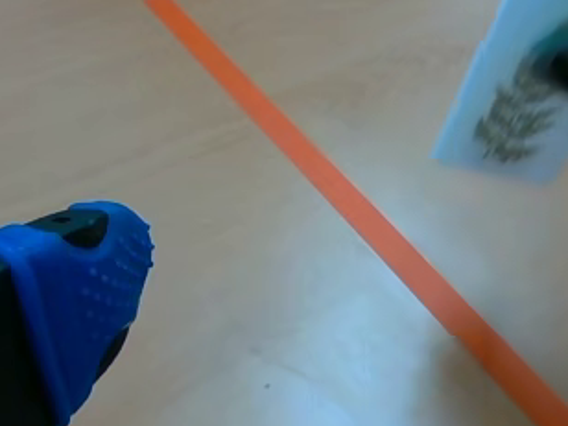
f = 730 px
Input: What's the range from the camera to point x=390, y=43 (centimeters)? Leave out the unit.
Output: 54
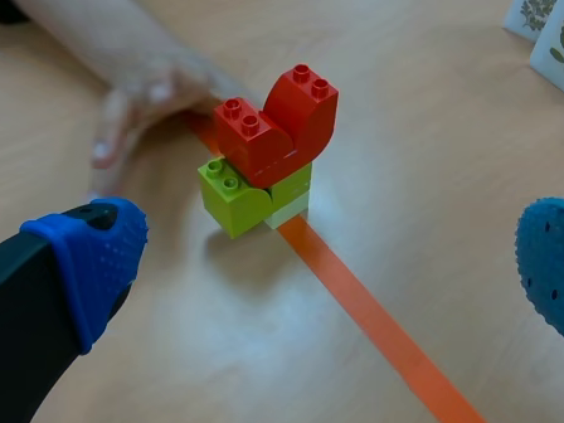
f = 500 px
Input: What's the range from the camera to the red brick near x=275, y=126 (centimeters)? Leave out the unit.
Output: 26
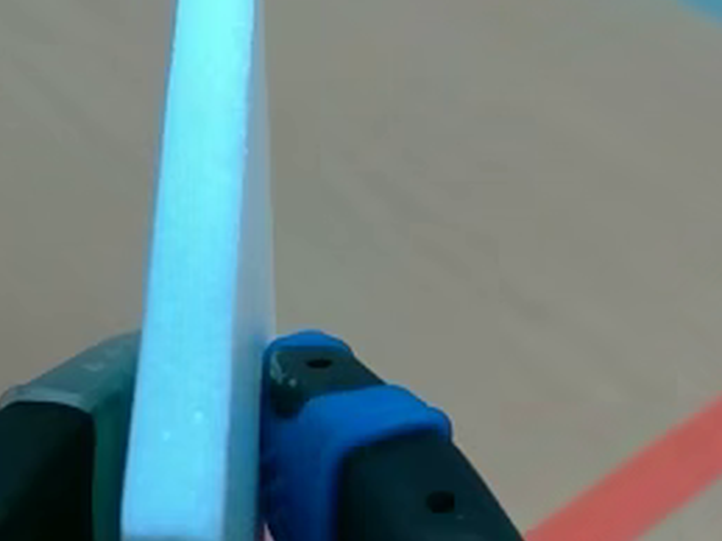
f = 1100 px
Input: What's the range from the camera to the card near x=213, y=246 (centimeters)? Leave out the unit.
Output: 9
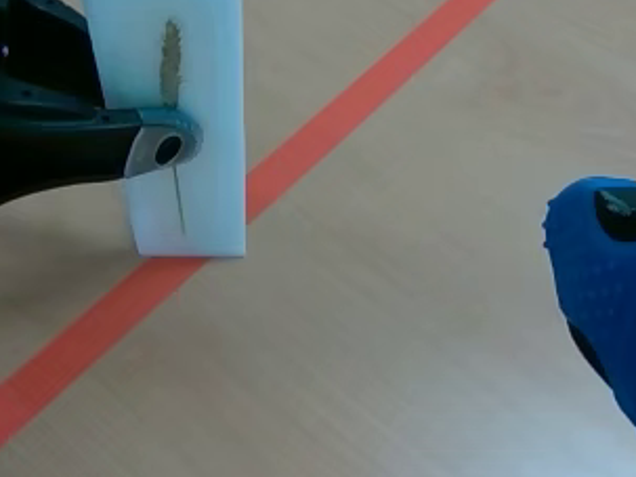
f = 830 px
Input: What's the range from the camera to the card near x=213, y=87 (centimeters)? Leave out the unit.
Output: 28
